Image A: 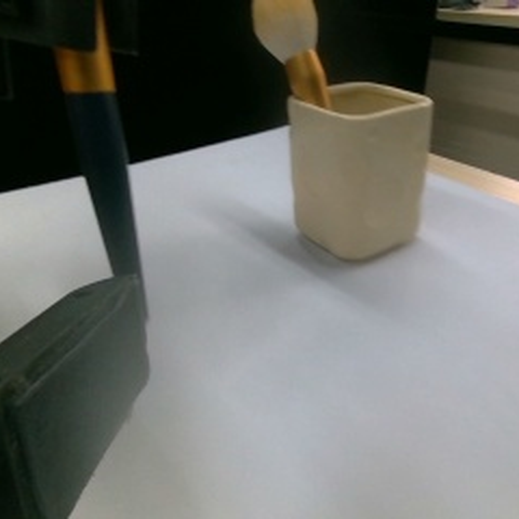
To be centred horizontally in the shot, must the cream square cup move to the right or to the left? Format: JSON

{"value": "left"}

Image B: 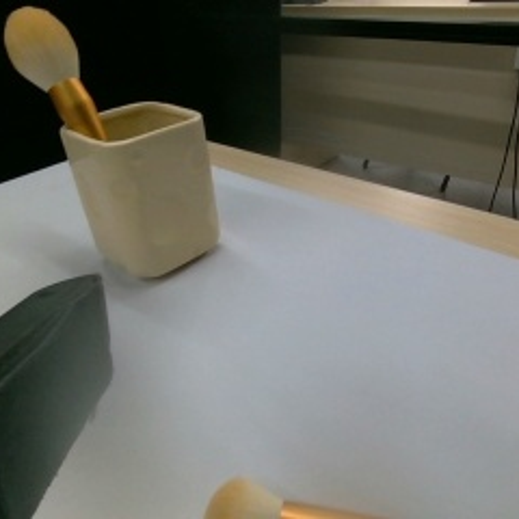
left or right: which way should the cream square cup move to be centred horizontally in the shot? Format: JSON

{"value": "right"}

